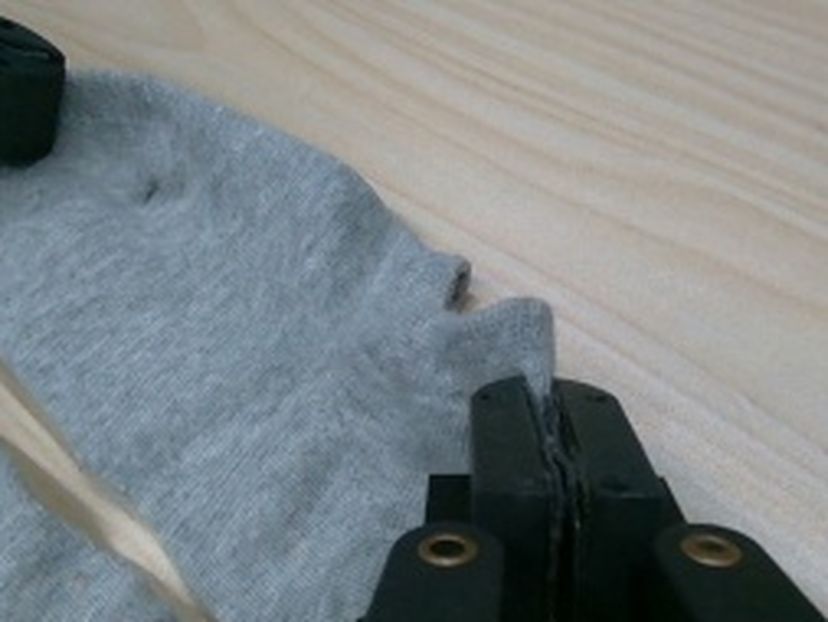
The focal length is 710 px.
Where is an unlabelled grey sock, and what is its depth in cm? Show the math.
Location: (211, 302)
Endpoints: (92, 470), (342, 166)
Size in the image = √((342 − 92)² + (470 − 166)²) = 394 px
Real size ≈ 8.1 cm
Distance from the camera = focal length × real size ÷ size in the image = 710 × 8.1 ÷ 394 = 14.6 cm
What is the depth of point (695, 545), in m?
0.071
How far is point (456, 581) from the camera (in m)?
0.065
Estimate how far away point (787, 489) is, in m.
0.122
